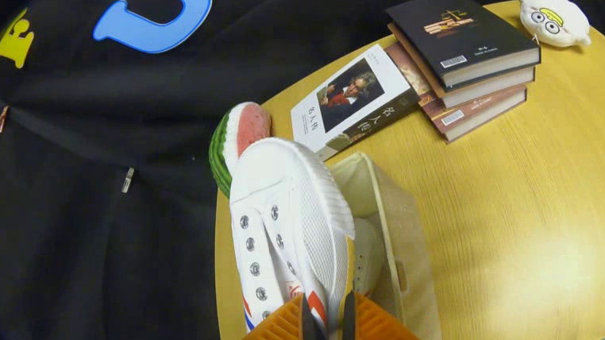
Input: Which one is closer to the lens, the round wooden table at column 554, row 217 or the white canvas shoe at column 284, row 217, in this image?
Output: white canvas shoe
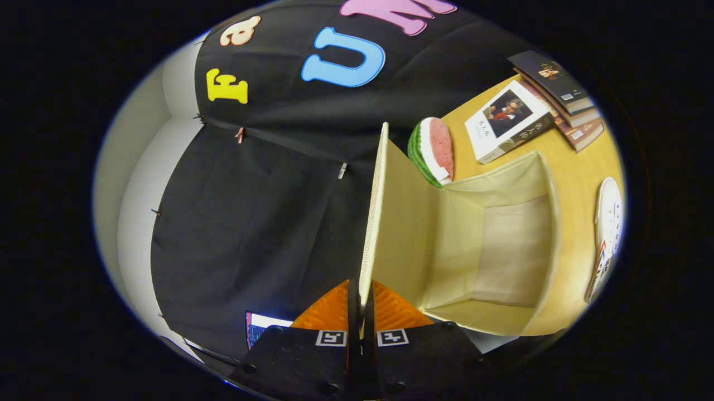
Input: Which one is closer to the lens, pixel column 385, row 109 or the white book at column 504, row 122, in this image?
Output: white book at column 504, row 122
